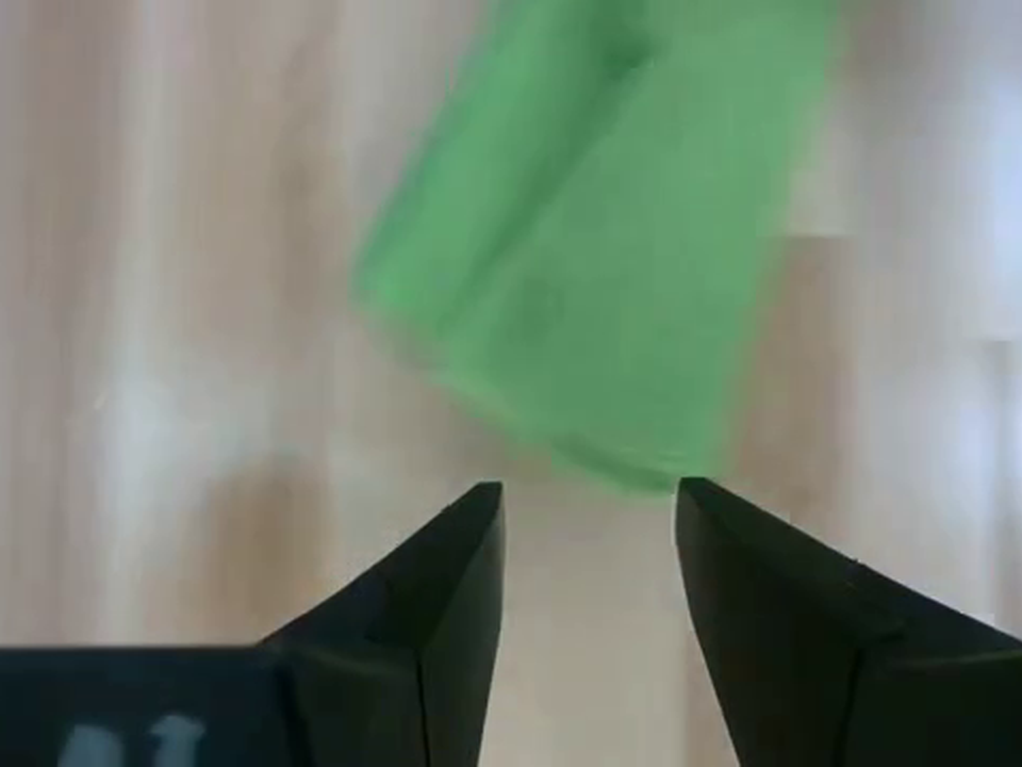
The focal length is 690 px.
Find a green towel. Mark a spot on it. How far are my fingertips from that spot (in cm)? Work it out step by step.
Where the fingertips would meet: at (587, 511), depth: about 11.0 cm
Green towel: at (580, 235), depth: about 16.8 cm
Ahead = object depth - fingertip depth = 16.8 - 11.0 = 5.8 cm
Right of the fingertips: about 0.4 cm
Down from the fingertips: about -5.7 cm
Total distance = sqrt(ahead^2 + right^2 + down^2) = sqrt(5.8^2 + 0.4^2 + (-5.7)^2) = 8.1 cm
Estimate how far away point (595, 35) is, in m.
0.171
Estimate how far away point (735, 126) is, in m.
0.177
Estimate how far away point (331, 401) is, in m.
0.156
